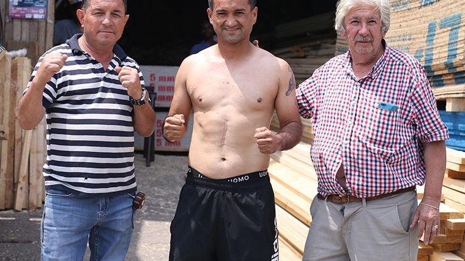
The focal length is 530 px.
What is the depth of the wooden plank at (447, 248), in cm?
327.5
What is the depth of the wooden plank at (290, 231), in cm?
434.0
